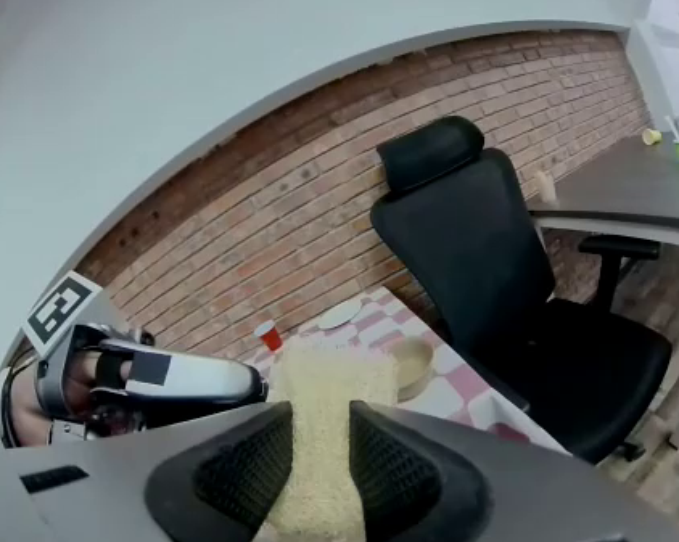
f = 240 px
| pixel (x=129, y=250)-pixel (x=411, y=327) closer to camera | Pixel (x=411, y=327) |
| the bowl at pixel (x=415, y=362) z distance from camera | 378 millimeters |
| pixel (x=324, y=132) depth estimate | 764 millimeters |
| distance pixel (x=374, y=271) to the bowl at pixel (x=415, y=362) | 504 millimeters |
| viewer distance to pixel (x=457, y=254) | 689 millimeters |
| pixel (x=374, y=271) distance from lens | 859 millimeters |
